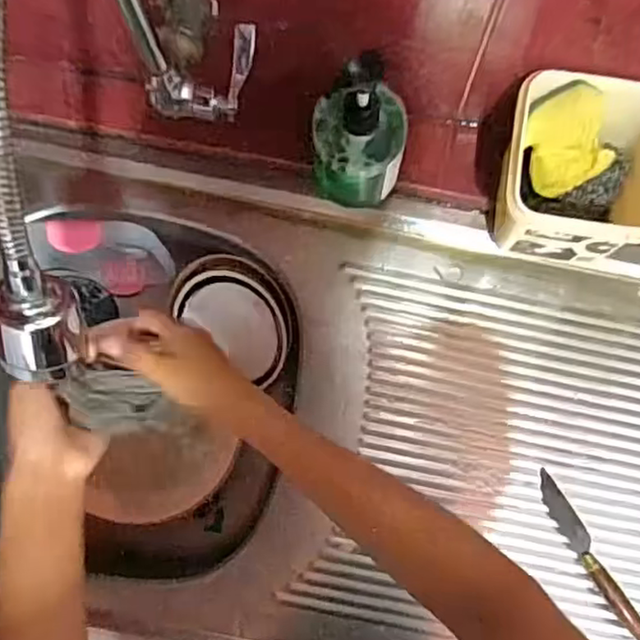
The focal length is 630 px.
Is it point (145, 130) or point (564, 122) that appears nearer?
point (564, 122)

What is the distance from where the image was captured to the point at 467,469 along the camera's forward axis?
1.960 ft

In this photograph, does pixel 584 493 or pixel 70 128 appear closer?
pixel 584 493

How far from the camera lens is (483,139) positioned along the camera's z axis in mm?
634

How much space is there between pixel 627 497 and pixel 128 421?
477mm

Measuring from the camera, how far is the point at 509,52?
56.9 cm

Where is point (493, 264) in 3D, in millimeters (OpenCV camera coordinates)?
(177, -46, 660)

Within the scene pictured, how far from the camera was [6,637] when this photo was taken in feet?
1.13

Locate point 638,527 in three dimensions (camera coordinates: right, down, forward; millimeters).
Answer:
(316, 208, 584)

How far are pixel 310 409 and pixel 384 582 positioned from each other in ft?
0.61

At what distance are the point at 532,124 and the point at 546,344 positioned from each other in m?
0.21

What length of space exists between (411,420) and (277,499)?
0.16 m

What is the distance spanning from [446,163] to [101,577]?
1.700ft

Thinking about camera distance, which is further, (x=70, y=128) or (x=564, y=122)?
(x=70, y=128)

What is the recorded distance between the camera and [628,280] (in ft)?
2.18

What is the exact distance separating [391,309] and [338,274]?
0.06 metres

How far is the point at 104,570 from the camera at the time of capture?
573 millimetres

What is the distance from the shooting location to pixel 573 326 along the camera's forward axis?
666 mm

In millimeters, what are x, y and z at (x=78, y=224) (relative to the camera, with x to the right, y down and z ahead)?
(-237, -82, 663)

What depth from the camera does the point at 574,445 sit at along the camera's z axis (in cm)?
60.8

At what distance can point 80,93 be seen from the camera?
27.25 inches
